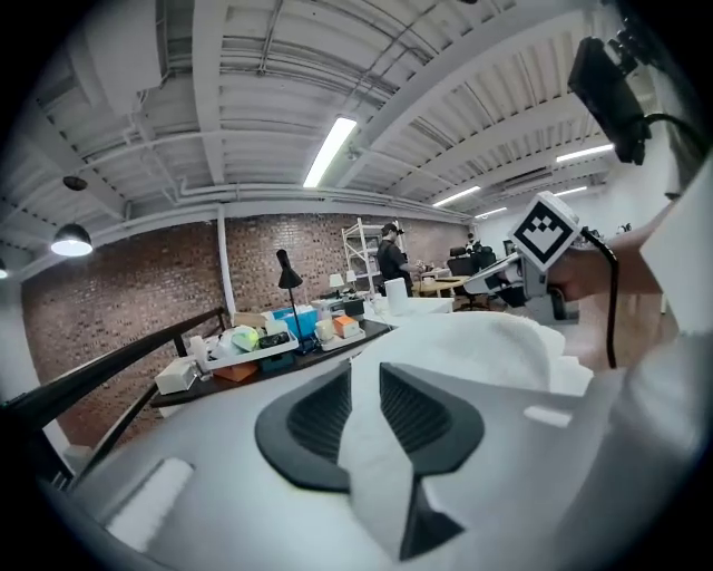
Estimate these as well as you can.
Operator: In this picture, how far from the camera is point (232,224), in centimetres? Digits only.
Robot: 225.7
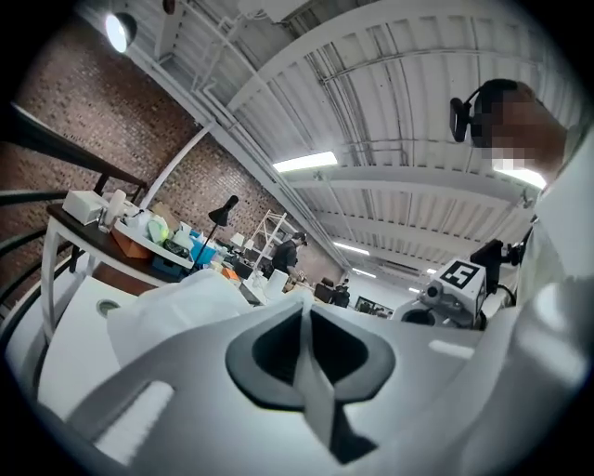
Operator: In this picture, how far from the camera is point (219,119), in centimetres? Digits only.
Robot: 196.1
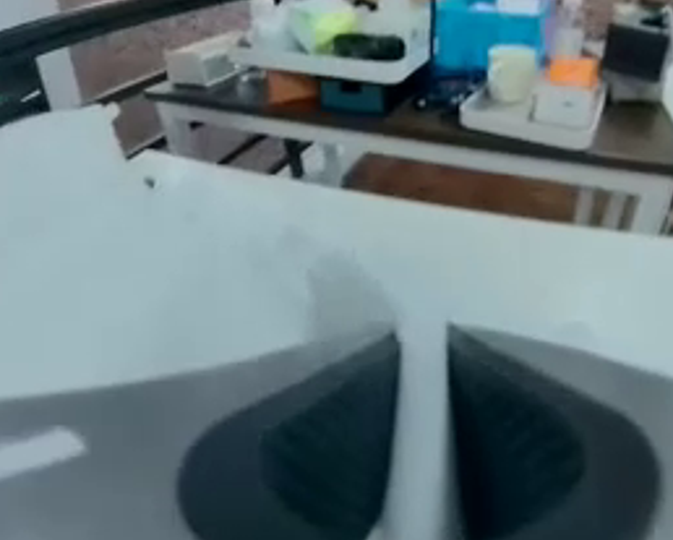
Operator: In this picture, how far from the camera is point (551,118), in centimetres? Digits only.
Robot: 51.1
